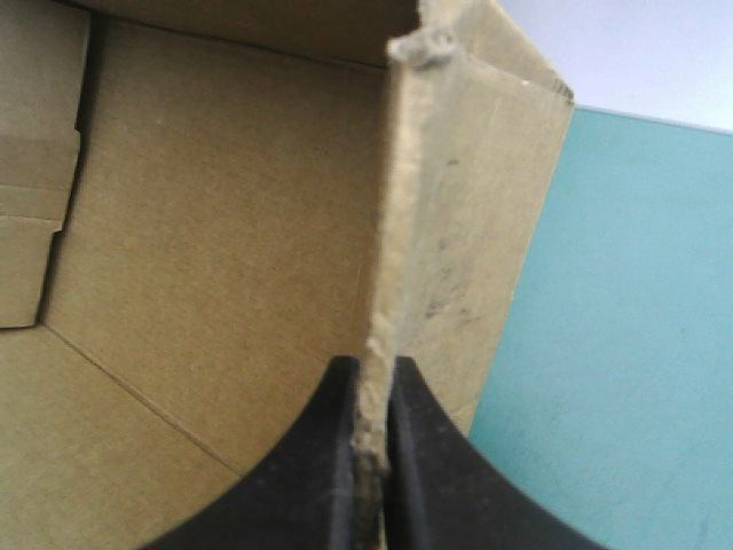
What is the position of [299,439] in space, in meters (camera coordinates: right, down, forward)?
(-0.010, 0.029, 0.085)

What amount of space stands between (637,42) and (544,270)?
0.889 ft

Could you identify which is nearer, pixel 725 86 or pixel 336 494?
pixel 336 494

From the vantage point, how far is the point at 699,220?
18.86 inches

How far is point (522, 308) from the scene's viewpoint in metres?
0.480

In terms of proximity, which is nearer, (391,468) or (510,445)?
(391,468)

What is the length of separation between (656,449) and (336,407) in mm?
395

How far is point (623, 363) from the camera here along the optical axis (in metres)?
0.437

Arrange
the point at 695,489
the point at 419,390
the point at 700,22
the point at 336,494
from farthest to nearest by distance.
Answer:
the point at 700,22
the point at 695,489
the point at 419,390
the point at 336,494

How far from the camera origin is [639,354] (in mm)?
437

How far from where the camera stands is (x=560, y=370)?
17.64 inches

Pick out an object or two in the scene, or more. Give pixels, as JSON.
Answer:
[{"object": "wall", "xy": [458, 229]}]

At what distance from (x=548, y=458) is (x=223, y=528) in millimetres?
417

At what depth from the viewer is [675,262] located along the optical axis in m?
0.466

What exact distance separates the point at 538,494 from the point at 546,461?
0.024 meters

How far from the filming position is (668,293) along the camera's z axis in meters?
0.455

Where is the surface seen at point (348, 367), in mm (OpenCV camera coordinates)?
(-3, 23, 111)

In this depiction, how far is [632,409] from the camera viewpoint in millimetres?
421
